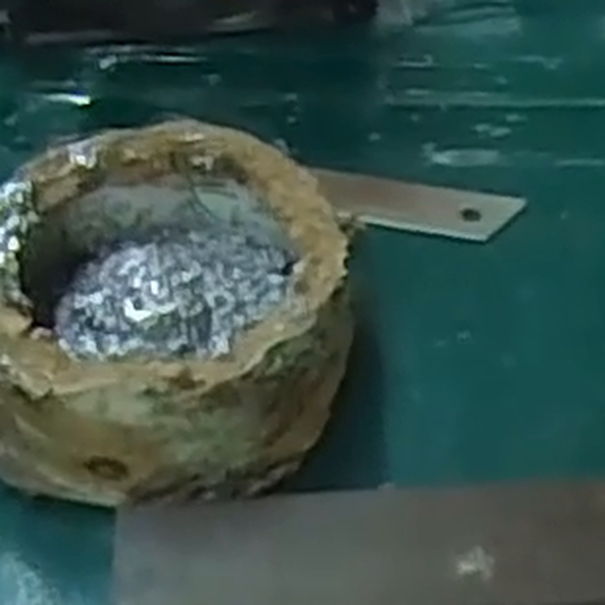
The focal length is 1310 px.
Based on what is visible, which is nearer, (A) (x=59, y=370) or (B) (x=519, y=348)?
(A) (x=59, y=370)

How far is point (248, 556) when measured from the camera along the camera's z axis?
25.9 cm

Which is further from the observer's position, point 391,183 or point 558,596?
point 391,183

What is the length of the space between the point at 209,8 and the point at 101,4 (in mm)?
33

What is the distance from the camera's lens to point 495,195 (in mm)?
349

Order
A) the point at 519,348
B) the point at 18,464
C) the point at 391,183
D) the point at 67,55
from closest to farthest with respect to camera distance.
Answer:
the point at 18,464 → the point at 519,348 → the point at 391,183 → the point at 67,55

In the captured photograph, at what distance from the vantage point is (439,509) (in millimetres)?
265

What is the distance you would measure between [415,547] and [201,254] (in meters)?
0.10

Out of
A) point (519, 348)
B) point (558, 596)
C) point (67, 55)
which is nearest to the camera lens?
point (558, 596)

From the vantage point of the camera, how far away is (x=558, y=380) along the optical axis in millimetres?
310

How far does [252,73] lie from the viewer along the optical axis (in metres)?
0.39

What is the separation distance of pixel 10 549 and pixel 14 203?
0.247 feet

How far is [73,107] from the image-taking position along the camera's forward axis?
0.38m

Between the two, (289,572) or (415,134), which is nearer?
(289,572)

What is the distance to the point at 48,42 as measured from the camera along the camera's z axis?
39.4 centimetres

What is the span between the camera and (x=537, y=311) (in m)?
0.32

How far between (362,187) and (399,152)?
0.066 ft

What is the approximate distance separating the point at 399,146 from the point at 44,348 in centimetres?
13.8

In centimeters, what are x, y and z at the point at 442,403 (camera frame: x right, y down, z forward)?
(3.3, 2.4, 30.7)

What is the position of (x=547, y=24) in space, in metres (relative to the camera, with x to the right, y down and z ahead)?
(0.078, -0.088, 0.408)

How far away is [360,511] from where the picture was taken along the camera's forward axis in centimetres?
26.5

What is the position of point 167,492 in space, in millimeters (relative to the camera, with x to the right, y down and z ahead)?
(-28, 39, 278)

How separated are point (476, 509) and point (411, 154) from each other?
5.06 inches
